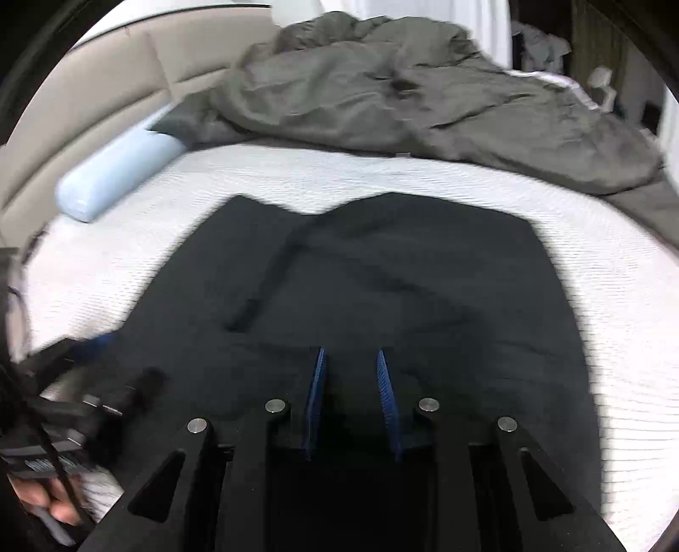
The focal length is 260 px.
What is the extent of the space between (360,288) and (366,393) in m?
0.062

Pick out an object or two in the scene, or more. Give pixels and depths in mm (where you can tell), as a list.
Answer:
- light blue bolster [119, 178]
- beige headboard [85, 106]
- pants [403, 289]: 149 mm

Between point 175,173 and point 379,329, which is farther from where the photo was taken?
point 175,173

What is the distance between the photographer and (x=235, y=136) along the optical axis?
0.512 meters

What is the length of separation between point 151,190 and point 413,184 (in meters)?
0.549

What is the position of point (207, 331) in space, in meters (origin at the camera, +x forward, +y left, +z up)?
(0.136, 0.084, -0.026)

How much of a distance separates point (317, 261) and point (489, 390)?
12.7 cm

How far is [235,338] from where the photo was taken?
134 millimetres

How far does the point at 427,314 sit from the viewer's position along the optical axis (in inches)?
5.41

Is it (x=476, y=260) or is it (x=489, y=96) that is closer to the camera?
(x=476, y=260)

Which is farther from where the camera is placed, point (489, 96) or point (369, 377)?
point (489, 96)

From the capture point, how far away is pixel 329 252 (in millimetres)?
171

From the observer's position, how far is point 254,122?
0.434 meters

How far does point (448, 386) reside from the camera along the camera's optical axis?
0.112 meters

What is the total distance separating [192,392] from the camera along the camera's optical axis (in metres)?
0.112

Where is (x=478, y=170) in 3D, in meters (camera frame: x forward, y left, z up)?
(0.324, -0.191, 0.174)

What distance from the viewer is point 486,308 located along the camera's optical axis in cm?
13.5

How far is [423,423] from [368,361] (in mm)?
56
